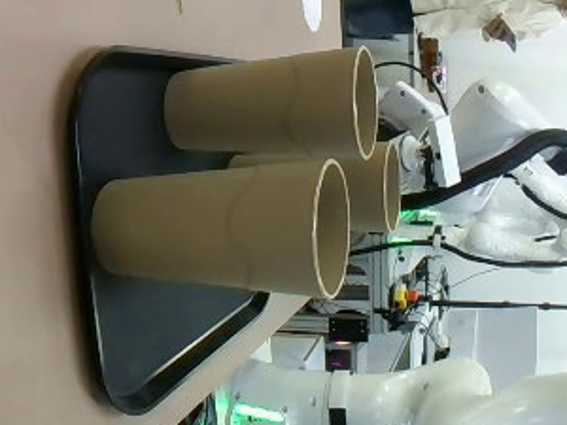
[request] How far into the scene is the tray located at [110, 350], counting from the camera?
A) 8.6 inches
B) 18.6 inches
[reply] B)
[request] How far into the scene is the cups located at [254, 220], counting from the camera?
A) 8.5 inches
B) 15.5 inches
[reply] B)
[request] How far into the scene is the point at [505, 63], counting from the camera?
A) 186.1 inches
B) 122.7 inches
[reply] B)
[request] How far into the scene is the point at [68, 278], counting from the camera?
A) 16.9 inches
B) 25.9 inches
[reply] A)
[request] How far into the scene is the point at [195, 206], counting from the camera?
A) 26.1 inches
B) 10.0 inches
C) 16.2 inches
[reply] C)
[request] How far into the scene is the point at [322, 95], counting from the camera?
A) 5.3 inches
B) 10.0 inches
C) 35.3 inches
D) 18.8 inches
[reply] D)
